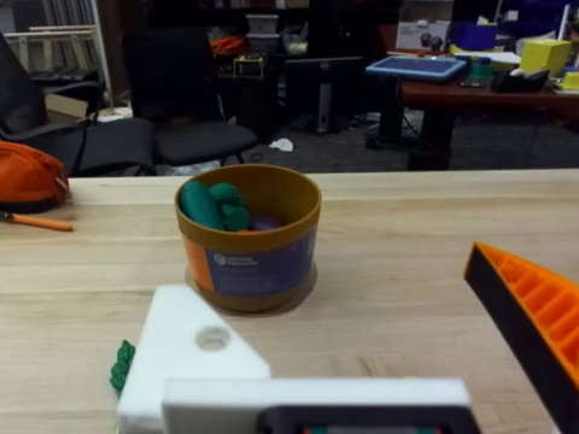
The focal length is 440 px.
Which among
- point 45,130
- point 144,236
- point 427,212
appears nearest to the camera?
point 144,236

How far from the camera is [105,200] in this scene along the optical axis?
600 millimetres

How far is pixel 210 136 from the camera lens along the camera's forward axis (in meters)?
2.137

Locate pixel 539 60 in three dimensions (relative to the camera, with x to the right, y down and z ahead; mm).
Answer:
(839, -524, 1526)

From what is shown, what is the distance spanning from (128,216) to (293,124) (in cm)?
314.7

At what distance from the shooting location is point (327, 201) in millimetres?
602

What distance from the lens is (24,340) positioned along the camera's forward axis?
0.377 m

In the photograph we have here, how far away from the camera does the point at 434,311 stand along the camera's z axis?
42.1 centimetres

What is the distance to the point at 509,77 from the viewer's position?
4.713 ft

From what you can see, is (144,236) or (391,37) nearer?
(144,236)

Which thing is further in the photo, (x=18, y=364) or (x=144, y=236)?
(x=144, y=236)

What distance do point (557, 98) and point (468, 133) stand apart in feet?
6.479

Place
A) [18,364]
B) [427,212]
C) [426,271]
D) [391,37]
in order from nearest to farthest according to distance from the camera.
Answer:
[18,364], [426,271], [427,212], [391,37]

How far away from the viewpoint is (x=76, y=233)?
52.6cm

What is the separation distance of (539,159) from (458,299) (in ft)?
9.461

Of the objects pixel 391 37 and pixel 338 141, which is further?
pixel 338 141

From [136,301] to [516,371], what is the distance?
1.115 feet

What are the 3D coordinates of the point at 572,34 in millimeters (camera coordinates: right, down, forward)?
(1014, -656, 1639)

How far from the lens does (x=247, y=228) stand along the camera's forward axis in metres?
0.437

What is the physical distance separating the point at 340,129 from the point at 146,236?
122.56 inches

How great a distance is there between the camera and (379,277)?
1.516 feet

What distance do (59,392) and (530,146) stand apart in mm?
3270

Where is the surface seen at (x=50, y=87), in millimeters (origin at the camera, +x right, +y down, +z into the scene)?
(-1751, -947, 3132)
